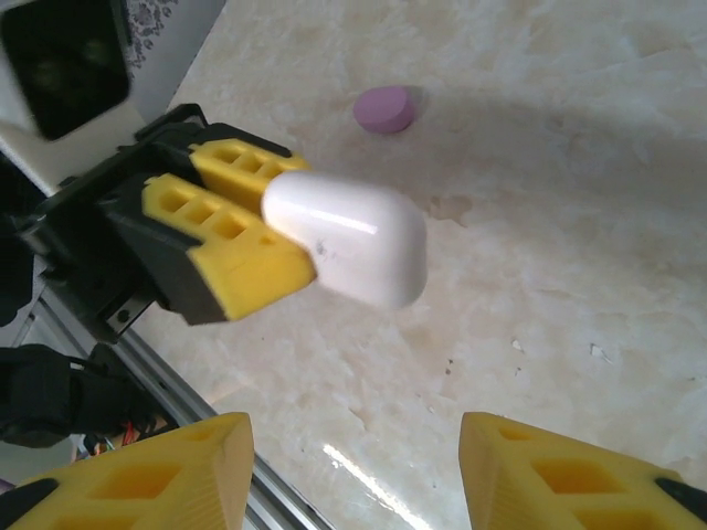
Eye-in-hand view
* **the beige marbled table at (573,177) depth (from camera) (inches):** 13.1
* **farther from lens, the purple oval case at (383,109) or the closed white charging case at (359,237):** purple oval case
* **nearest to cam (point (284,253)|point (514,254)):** point (284,253)
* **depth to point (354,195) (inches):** 5.1
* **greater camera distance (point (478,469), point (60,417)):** point (60,417)
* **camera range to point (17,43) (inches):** 4.9
